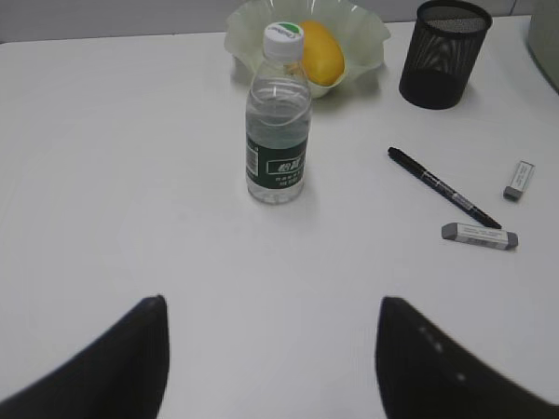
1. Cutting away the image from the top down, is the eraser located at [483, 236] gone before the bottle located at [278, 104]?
no
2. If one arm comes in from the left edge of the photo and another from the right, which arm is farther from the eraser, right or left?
left
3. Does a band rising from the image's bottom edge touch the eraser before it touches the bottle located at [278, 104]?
yes
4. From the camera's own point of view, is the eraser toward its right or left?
right
